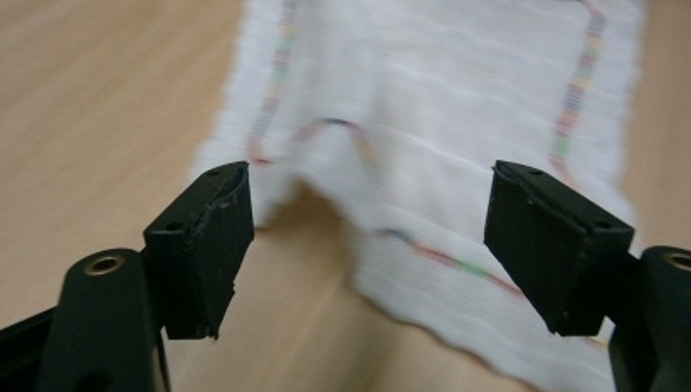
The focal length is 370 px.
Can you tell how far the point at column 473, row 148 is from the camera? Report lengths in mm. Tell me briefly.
The camera is separated from the point at column 473, row 148 by 184 millimetres.
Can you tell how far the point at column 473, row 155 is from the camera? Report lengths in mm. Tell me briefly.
The camera is separated from the point at column 473, row 155 by 182 millimetres.
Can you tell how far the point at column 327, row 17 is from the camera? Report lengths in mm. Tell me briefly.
The camera is separated from the point at column 327, row 17 by 226 millimetres.
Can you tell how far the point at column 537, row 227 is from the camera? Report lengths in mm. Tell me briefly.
The camera is separated from the point at column 537, row 227 by 82 millimetres.
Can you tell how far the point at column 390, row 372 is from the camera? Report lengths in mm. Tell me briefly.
The camera is separated from the point at column 390, row 372 by 132 millimetres.
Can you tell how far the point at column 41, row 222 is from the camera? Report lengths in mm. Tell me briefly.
The camera is separated from the point at column 41, row 222 by 152 millimetres.
